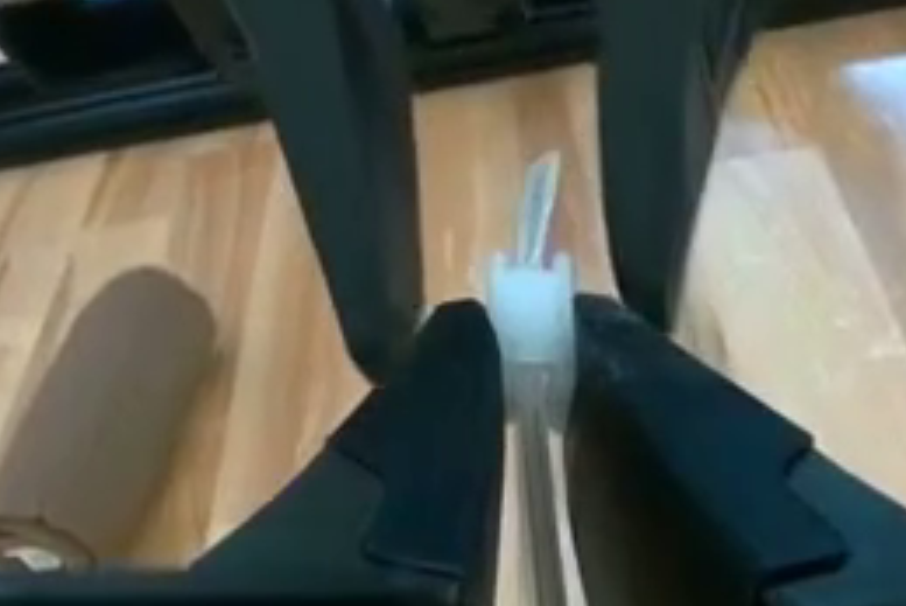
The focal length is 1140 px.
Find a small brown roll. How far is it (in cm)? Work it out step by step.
Location: (85, 453)
Edges: (34, 400), (165, 466)
Span in the image = √((165 − 34)² + (466 − 400)²) = 147 px
Actual span ≈ 4.6 cm
Distance = focal length × actual span / span in the image = 1140 × 4.6 / 147 = 35.7 cm
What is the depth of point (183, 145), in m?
0.536
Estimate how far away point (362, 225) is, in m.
0.129
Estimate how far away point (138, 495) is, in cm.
35.1
